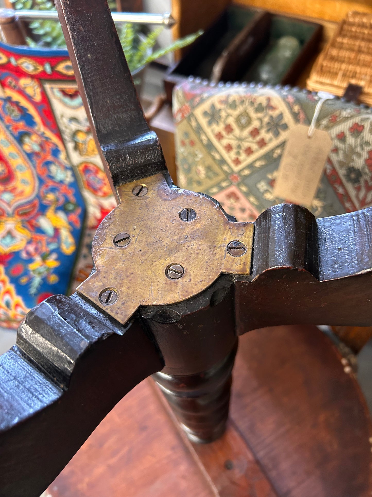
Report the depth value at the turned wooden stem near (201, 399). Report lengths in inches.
20.3 inches

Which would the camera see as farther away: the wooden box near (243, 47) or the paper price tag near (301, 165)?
the wooden box

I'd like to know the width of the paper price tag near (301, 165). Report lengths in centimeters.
5.3 centimeters

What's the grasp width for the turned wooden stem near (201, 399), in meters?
0.071 meters

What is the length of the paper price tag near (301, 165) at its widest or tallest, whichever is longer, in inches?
3.8 inches

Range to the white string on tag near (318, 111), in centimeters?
71.7 centimeters

